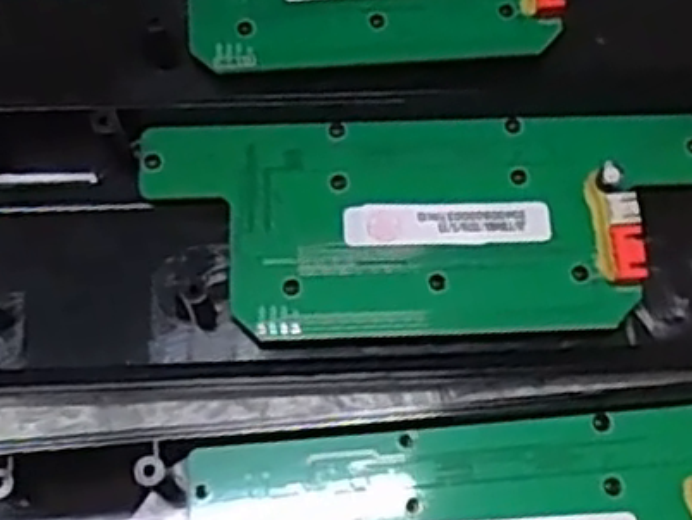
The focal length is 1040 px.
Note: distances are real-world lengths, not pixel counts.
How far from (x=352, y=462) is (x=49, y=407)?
2.87 inches

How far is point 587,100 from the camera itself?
0.869 ft

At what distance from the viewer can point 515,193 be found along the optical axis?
0.828ft

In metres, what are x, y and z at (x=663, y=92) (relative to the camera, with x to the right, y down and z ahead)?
(0.082, -0.044, 0.267)

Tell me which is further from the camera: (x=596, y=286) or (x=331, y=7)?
(x=331, y=7)

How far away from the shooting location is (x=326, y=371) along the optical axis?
245mm

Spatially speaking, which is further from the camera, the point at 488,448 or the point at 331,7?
the point at 331,7

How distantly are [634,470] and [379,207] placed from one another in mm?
83

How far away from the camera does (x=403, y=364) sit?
9.64 inches

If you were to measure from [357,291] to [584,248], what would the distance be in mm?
55

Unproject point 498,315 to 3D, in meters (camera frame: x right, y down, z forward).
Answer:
(0.036, 0.013, 0.243)

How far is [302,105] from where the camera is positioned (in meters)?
0.260

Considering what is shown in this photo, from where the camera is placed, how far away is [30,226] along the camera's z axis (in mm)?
255

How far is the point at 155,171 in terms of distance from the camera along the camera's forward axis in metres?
0.255

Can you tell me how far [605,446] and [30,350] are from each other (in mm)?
133

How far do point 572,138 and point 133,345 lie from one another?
11.8 cm

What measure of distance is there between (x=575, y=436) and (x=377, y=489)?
4.6cm

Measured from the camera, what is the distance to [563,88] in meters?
0.266

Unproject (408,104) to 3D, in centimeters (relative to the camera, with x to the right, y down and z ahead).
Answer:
(1.6, -3.9, 26.1)

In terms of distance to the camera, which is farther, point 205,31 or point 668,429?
point 205,31

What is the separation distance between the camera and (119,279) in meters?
0.253
